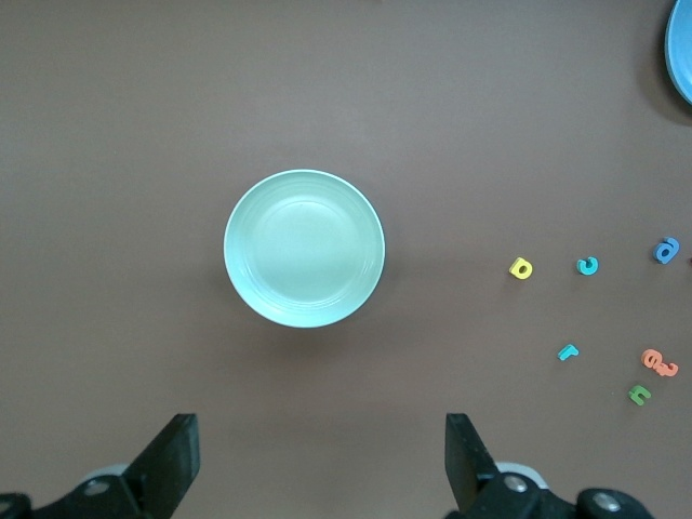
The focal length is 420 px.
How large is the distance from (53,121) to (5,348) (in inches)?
11.92

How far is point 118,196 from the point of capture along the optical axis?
0.520 m

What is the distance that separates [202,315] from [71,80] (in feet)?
1.057

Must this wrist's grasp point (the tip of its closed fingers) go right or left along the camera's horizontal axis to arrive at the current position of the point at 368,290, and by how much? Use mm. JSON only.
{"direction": "right", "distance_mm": 34}

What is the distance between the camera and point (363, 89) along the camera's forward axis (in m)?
0.510

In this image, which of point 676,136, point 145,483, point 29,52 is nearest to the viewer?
point 145,483

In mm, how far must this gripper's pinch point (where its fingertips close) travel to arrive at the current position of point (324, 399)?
433

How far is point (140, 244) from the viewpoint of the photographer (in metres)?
0.532

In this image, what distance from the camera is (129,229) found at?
20.78 inches

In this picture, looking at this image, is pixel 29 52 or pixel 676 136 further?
pixel 676 136

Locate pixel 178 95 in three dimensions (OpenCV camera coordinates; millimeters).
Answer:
(-206, -203, 502)

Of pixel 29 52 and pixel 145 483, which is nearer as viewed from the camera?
pixel 145 483

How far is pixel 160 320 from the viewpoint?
1.804 ft

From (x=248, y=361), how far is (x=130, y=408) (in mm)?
176

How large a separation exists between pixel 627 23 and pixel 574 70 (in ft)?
0.271

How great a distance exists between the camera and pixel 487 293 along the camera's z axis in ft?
1.842

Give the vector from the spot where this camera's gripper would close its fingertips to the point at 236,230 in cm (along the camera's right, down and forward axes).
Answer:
(-12.8, -10.3, 35.0)

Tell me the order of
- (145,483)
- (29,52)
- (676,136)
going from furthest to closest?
(676,136)
(29,52)
(145,483)

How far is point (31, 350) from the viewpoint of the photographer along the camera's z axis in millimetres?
549

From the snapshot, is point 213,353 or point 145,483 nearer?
point 145,483

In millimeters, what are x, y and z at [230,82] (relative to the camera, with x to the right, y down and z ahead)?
(-143, -219, 502)

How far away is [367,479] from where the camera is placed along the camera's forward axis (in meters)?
0.603

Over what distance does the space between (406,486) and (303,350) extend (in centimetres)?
25.6

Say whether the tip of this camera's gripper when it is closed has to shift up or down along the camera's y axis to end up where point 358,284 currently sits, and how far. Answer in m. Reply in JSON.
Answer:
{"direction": "up", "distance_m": 0.036}

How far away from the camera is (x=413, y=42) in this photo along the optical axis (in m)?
0.504

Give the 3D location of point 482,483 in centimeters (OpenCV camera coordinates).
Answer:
(3.6, 5.9, 11.2)

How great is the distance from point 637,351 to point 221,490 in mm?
624
